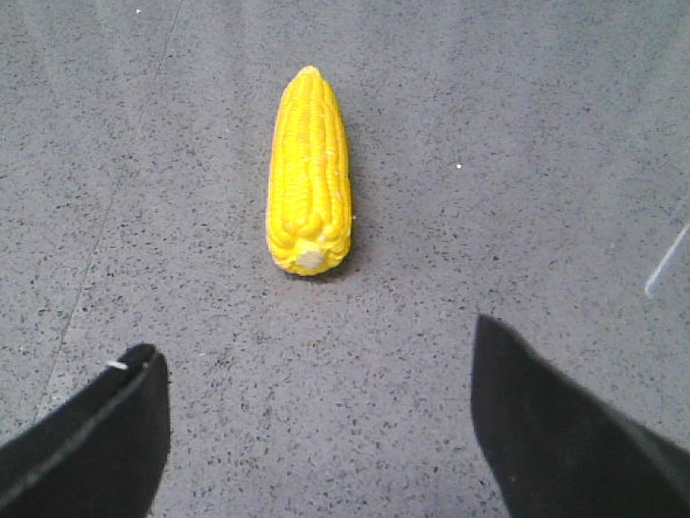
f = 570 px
> What's the distance between the gripper's fingertips and the corn near (309, 216)? Reply in plain English.
The distance from the fingertips to the corn near (309, 216) is 18.2 cm.
